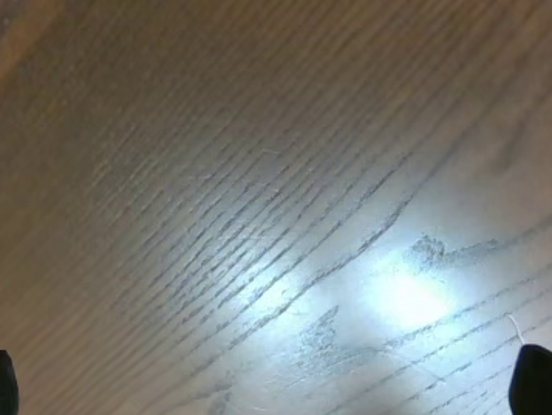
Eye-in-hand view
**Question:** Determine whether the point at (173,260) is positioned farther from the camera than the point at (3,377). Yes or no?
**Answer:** Yes.

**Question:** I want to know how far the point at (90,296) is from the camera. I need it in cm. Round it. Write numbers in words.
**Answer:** Twenty-four centimetres.

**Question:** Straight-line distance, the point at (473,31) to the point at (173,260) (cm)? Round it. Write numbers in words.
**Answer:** Sixteen centimetres.

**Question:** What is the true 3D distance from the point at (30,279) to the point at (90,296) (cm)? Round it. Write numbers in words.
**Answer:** Three centimetres.

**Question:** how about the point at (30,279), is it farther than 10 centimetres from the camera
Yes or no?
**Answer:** Yes.

